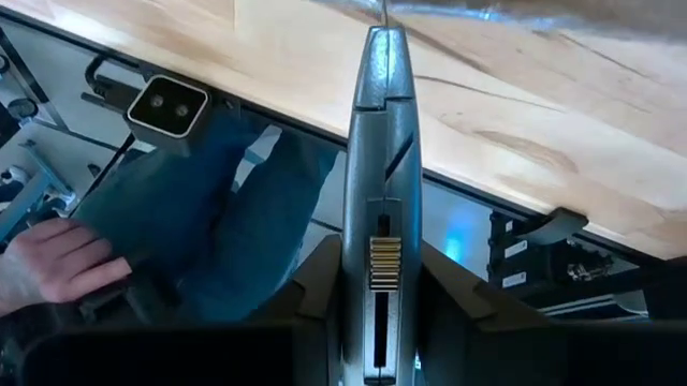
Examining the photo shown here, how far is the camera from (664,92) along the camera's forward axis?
0.581ft

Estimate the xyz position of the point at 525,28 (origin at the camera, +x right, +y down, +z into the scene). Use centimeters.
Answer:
(8.9, -8.0, 16.8)

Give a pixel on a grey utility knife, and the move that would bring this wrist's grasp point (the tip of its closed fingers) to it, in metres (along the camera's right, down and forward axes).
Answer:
[383, 193], offset (-0.001, -0.018, -0.032)

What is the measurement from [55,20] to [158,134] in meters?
0.111

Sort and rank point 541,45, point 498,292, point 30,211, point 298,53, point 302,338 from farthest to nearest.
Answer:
point 30,211, point 298,53, point 541,45, point 498,292, point 302,338

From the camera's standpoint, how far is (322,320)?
0.059 m

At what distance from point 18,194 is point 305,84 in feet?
10.947

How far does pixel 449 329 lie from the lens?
0.220 feet

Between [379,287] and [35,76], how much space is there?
7.342 ft

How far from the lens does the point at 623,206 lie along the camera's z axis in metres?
0.255

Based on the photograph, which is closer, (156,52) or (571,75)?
(571,75)

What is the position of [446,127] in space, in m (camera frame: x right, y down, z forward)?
(0.071, -0.044, 0.236)

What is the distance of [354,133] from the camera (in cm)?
7.8

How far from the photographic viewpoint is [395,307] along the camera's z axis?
0.258 feet

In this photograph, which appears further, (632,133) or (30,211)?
(30,211)

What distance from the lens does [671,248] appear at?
27.8 cm

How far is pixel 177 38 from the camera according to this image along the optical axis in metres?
0.229
